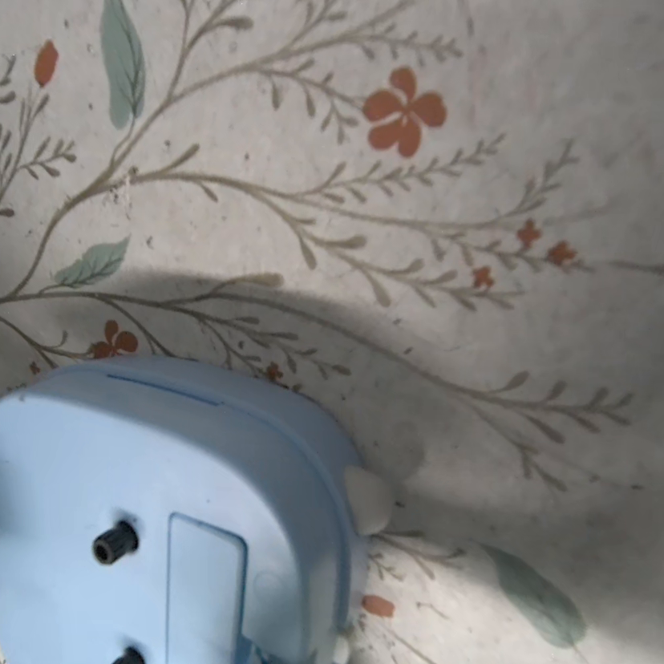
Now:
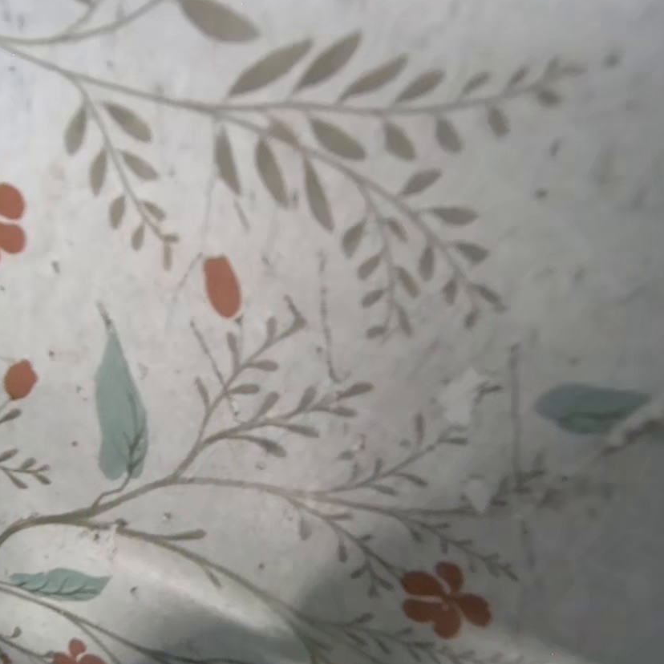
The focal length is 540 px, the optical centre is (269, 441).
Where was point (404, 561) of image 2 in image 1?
[362, 87]
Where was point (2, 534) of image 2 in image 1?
[45, 233]
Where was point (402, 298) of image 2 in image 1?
out of view
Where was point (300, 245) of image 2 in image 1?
out of view
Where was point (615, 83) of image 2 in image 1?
out of view
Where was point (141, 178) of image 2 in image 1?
out of view
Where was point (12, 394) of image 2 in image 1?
[41, 80]
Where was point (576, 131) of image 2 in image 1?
out of view
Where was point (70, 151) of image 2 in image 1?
out of view
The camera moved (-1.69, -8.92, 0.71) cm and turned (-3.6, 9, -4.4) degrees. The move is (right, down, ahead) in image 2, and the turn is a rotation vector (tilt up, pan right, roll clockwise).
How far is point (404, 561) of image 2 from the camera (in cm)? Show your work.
Same point in image 1: (362, 87)
Lens distortion: small, but non-square pixels can throw off triangulation
Depth ~ 9.5 cm
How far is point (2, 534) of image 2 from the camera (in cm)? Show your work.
Same point in image 1: (45, 233)
Lens distortion: small, but non-square pixels can throw off triangulation
Depth ~ 12.9 cm
